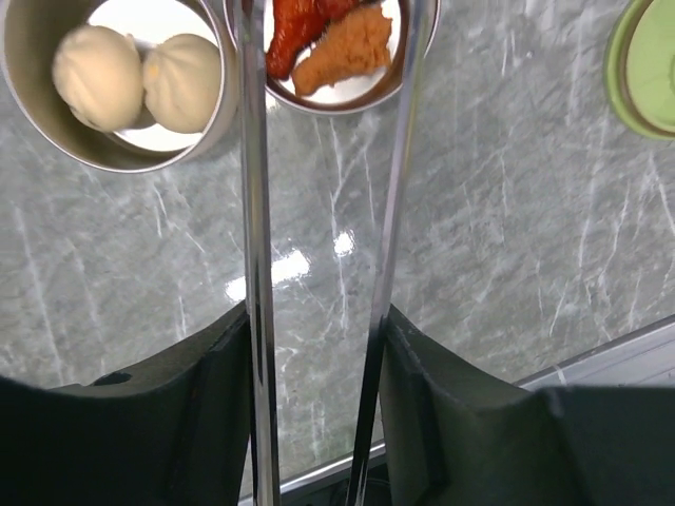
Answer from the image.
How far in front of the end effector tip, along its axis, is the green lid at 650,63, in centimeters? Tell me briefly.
Close to 20.9 cm.
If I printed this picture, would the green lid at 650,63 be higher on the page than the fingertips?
Yes.
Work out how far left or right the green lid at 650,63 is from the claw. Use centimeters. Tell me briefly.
It's 22.4 cm right.
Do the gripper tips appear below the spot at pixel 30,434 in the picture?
No.
